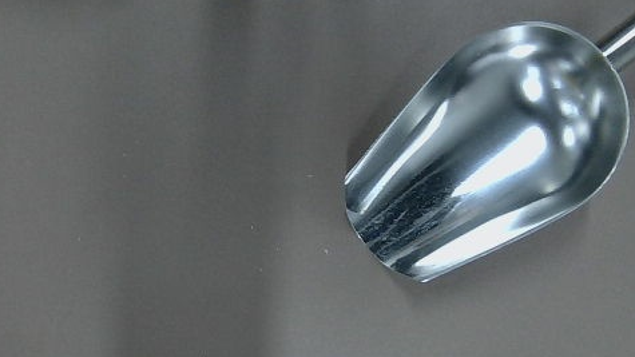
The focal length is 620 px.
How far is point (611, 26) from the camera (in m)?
0.34
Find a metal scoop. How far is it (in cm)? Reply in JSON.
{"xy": [511, 137], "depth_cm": 31.5}
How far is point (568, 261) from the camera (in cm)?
34.3
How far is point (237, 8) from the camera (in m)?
0.34
